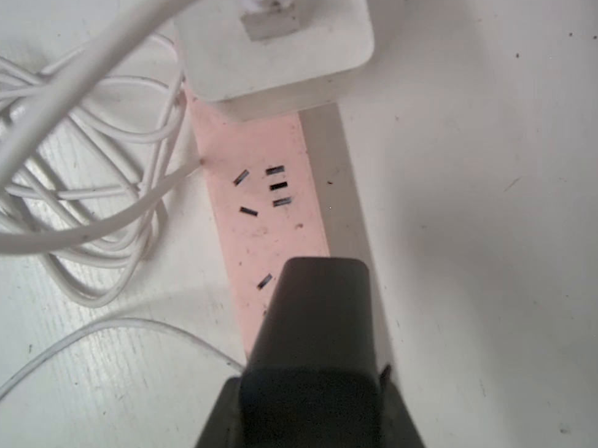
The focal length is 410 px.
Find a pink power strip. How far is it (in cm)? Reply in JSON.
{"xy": [255, 161], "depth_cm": 17.3}
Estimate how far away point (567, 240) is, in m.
0.209
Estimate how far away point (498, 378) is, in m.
0.210
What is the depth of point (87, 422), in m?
0.201
